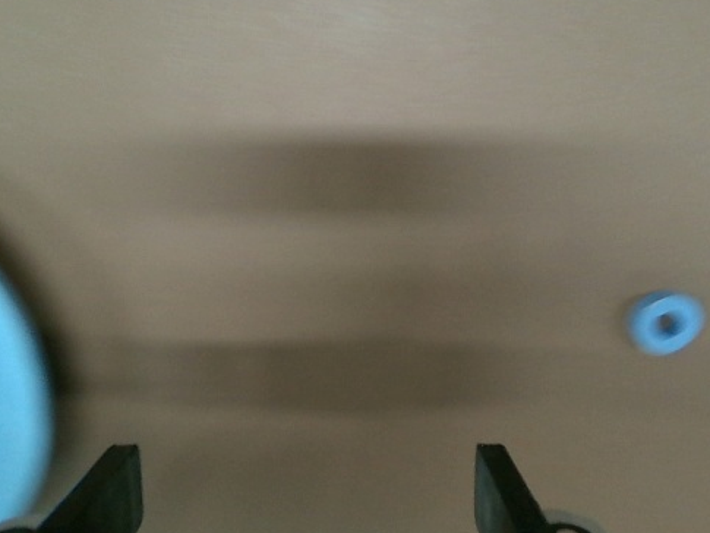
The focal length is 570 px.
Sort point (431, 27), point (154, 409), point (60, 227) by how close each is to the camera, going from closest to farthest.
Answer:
point (431, 27) → point (60, 227) → point (154, 409)

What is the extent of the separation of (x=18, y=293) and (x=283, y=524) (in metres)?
0.16

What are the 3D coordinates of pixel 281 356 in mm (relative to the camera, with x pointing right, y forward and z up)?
(-31, 244, -38)

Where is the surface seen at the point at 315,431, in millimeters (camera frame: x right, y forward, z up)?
(-18, 254, -73)

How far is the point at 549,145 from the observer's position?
21.8 centimetres

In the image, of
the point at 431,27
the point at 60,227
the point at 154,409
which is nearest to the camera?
the point at 431,27

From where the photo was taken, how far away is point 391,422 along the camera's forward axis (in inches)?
9.96

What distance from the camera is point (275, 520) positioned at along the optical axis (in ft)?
0.88

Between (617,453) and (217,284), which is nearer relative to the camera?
(217,284)

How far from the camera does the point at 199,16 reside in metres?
0.20

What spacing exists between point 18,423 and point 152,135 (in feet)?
0.44

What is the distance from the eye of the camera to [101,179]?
22.2 cm

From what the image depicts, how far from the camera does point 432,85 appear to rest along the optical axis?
21.2 centimetres

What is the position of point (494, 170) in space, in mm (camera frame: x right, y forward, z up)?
(54, 221, 38)

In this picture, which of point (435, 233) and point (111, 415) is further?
point (111, 415)

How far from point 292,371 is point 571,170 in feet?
0.46

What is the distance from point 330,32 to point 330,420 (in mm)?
161

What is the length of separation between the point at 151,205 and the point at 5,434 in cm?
11.8

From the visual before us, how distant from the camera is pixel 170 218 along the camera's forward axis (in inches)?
8.93

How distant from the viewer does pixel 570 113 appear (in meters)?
0.21

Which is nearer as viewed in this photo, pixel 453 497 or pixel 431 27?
pixel 431 27

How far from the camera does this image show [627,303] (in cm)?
23.7

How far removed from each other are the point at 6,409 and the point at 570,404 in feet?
0.79
